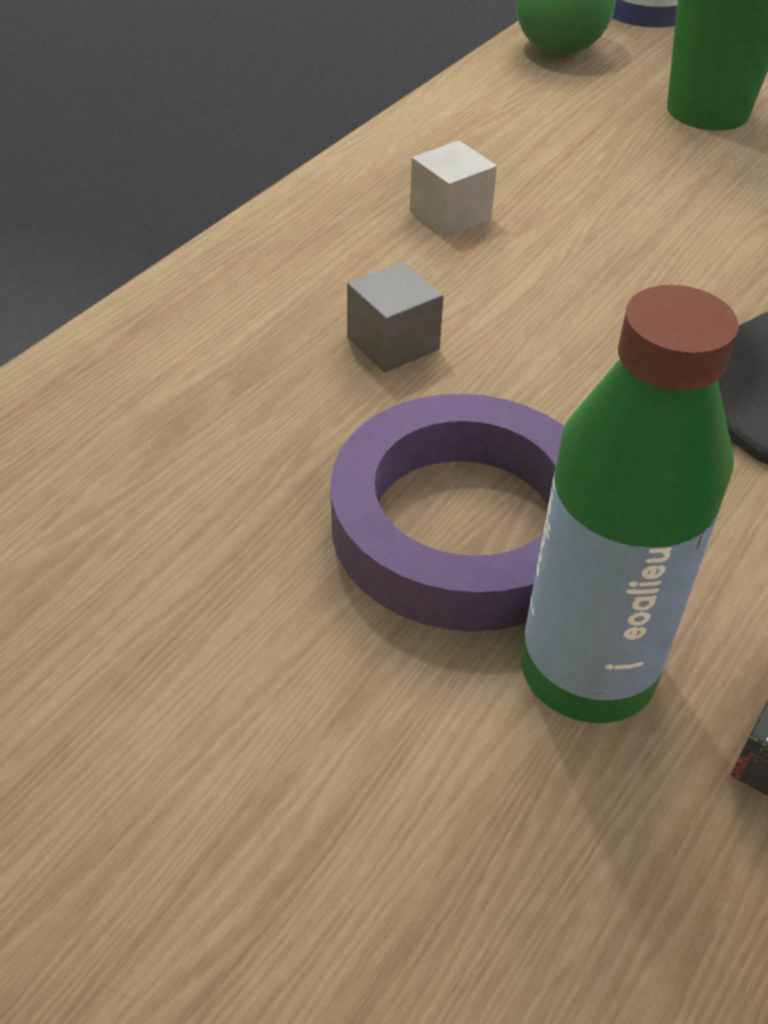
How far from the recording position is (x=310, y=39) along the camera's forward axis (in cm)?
235.6

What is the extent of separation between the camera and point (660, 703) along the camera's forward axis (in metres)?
0.40

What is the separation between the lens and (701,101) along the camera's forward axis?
686 mm

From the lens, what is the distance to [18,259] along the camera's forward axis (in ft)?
5.83

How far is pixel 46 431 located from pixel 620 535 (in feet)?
0.93

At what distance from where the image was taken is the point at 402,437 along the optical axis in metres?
0.46

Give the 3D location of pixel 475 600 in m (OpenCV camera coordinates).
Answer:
(0.034, 0.033, 0.410)

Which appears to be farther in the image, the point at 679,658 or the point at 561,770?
the point at 679,658

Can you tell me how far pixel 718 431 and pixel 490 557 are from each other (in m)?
0.12

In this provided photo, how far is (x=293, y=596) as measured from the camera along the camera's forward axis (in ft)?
1.42

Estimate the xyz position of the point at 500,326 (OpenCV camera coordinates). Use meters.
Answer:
(0.059, -0.093, 0.555)

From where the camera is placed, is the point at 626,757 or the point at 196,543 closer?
the point at 626,757

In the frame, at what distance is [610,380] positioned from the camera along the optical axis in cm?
31.5

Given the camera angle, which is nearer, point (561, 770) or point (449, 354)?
point (561, 770)

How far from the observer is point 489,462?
0.48 meters

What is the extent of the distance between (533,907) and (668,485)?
14.2cm

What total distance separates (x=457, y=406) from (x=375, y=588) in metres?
0.10
